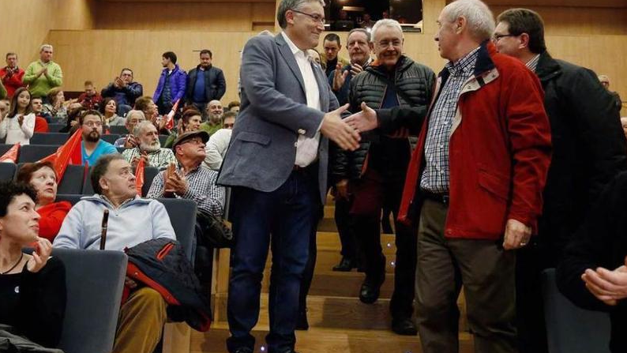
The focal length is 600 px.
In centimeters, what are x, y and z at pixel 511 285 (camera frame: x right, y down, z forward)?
(53, 29, 161)

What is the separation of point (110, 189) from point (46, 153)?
5.72 ft

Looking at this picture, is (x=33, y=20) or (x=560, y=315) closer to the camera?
(x=560, y=315)

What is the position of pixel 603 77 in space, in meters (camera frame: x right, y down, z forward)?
(2.45, -0.83, 5.05)

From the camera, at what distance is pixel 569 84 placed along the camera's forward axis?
1.88 meters

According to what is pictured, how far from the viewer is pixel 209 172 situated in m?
3.03

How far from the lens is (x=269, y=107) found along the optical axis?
6.19ft

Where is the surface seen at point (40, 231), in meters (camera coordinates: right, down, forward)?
(-1.05, 0.21, 2.32)

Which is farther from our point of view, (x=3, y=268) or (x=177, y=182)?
(x=177, y=182)

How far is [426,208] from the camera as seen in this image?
5.84ft

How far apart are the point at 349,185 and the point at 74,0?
30.7 ft

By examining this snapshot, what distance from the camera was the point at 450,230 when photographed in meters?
1.63

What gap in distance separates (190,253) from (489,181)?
3.96 ft

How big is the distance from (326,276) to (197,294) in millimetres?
929

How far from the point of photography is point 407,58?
2545 millimetres

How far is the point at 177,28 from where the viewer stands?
35.4 feet

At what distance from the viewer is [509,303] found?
159 cm

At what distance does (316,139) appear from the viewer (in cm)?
203

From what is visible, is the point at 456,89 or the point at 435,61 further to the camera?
the point at 435,61

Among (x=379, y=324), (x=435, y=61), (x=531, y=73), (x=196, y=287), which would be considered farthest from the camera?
(x=435, y=61)

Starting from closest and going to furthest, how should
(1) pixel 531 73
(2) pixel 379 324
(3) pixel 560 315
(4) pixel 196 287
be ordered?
(3) pixel 560 315, (1) pixel 531 73, (4) pixel 196 287, (2) pixel 379 324

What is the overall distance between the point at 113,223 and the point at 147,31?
334 inches

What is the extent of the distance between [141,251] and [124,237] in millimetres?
248
